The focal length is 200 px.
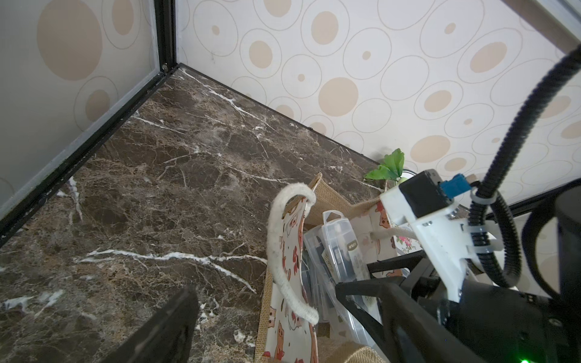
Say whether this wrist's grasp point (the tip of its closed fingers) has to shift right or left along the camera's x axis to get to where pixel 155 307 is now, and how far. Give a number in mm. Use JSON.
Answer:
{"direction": "left", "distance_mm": 172}

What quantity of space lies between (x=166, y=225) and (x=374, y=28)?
53.8 centimetres

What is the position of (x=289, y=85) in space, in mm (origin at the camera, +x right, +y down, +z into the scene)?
(3, -241, 546)

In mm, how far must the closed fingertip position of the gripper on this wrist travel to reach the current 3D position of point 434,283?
146

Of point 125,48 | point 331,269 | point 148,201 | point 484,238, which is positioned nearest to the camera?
point 484,238

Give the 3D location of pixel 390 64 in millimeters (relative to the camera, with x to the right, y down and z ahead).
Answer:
(242, -258, 478)

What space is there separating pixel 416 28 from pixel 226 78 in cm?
45.4

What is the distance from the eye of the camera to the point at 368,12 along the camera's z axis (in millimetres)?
415

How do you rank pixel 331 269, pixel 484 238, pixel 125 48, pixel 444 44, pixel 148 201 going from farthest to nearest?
pixel 444 44 → pixel 125 48 → pixel 148 201 → pixel 331 269 → pixel 484 238

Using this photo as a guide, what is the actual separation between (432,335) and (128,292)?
32.8 centimetres

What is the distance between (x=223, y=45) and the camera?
0.496 metres

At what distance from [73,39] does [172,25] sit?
0.733 feet

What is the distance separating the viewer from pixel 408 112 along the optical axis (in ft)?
1.823

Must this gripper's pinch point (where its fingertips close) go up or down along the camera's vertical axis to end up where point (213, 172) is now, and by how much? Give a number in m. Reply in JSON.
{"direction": "up", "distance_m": 0.065}

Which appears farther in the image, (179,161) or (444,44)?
(444,44)

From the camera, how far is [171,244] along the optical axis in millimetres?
305

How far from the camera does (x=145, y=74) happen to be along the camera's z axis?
48.8 cm

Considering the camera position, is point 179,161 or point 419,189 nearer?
point 419,189

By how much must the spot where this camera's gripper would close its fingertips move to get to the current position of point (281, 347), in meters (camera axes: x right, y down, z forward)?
(-0.008, 0.146, 0.161)

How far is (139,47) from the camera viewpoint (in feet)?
1.431

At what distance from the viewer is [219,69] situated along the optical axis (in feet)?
1.770

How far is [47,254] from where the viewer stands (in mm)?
246

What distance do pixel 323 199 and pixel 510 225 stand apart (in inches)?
7.59

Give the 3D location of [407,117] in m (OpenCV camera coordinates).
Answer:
(0.334, -0.166, 0.567)

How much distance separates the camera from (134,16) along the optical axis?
39.1 centimetres

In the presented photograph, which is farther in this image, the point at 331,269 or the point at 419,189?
the point at 331,269

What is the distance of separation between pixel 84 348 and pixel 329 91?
61.0 centimetres
